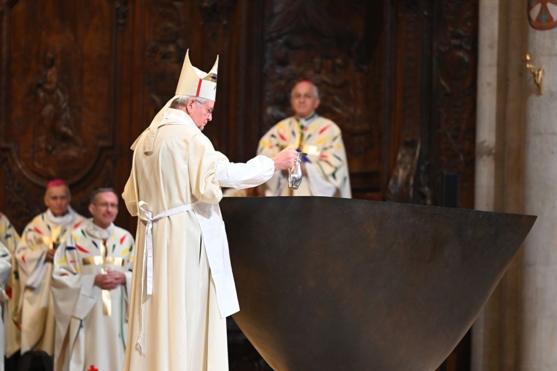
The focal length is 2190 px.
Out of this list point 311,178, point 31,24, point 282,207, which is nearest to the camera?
point 282,207

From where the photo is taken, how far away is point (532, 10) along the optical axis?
52.7 ft

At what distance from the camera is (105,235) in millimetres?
16629

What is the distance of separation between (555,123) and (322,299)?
19.5 ft

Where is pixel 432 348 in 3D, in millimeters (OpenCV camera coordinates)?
(744, 789, 10593)

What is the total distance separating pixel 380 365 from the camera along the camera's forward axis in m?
10.4

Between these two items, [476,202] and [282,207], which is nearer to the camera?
[282,207]

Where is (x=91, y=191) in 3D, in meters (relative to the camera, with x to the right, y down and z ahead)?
(-1.65, 0.06, 19.36)

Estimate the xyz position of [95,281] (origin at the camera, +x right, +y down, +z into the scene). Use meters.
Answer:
(-1.36, 0.71, 16.26)

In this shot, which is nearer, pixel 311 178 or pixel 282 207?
pixel 282 207

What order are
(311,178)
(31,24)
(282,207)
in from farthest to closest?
(31,24) > (311,178) > (282,207)

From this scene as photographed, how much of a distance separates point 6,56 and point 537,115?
6.17 metres

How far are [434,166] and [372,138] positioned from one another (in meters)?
1.08

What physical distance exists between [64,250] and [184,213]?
233 inches

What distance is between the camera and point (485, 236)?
10.5 meters

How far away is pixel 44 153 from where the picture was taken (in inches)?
782

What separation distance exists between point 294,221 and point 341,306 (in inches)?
18.8

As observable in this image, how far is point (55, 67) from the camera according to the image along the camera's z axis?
19.8m

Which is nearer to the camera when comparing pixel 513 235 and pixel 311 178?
pixel 513 235

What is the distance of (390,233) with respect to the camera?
32.9 feet

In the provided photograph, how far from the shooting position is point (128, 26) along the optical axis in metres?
19.4

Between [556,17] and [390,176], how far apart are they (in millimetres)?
2842

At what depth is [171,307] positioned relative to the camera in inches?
427
